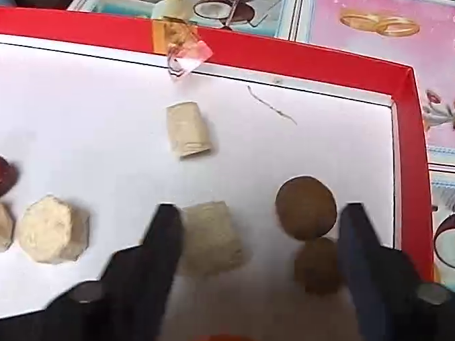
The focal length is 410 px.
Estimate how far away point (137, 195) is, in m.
0.172
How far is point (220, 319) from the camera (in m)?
0.141
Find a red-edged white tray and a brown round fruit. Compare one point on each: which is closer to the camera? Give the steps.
Red-edged white tray: at (69, 94), depth ≈ 20.5 cm
Brown round fruit: at (304, 201), depth ≈ 15.6 cm
Depths: 15.6 < 20.5
Answer: brown round fruit
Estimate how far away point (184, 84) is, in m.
0.214
